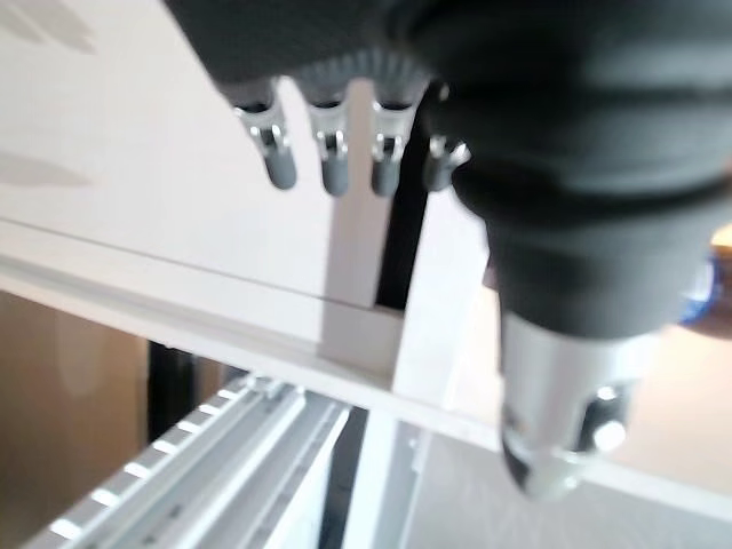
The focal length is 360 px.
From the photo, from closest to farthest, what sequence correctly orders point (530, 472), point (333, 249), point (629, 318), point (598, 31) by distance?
point (598, 31)
point (629, 318)
point (530, 472)
point (333, 249)

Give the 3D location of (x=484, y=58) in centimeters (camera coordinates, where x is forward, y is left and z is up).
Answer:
(4.8, -1.5, 3.1)

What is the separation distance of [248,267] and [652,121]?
11.71 inches

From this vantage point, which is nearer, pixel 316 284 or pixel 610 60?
pixel 610 60

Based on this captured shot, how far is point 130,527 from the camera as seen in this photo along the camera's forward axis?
8.73 inches

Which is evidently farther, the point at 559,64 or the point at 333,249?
the point at 333,249

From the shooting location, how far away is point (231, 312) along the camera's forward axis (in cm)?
31.8

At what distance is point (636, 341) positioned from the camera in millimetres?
62

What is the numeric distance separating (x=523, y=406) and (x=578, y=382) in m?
0.015

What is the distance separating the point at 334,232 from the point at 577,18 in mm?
243

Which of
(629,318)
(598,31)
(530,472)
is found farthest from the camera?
(530,472)

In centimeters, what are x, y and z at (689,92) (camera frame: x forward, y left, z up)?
(4.1, -3.7, 2.4)

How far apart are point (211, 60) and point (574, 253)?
7.2 cm

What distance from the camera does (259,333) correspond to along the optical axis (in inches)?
12.36

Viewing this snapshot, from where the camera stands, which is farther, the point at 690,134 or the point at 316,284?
the point at 316,284

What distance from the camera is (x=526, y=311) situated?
67mm

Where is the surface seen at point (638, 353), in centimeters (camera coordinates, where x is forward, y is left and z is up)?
(6.5, -4.8, -1.1)

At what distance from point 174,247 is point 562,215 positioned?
0.342 metres

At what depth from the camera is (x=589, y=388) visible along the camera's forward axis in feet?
0.223

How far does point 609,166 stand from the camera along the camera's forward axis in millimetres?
46

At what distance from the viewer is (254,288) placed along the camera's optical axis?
1.009 feet

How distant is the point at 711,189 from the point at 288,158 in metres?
0.144

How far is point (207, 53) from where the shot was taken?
0.216 ft
